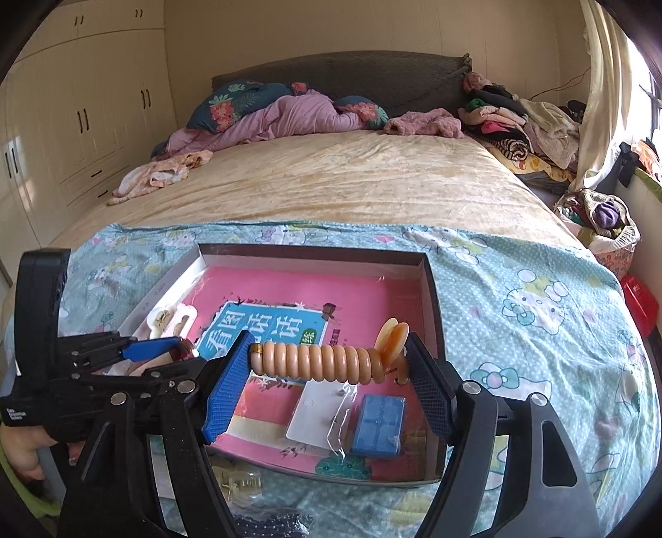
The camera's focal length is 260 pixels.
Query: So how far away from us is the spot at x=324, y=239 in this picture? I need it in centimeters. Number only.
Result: 36.3
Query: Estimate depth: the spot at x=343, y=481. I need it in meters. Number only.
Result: 0.101
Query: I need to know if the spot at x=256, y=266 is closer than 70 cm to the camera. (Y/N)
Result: Y
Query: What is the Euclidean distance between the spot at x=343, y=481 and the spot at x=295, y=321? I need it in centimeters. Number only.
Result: 16.0
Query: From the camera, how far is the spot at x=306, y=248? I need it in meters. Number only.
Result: 0.291
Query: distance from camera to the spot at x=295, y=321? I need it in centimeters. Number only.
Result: 24.2
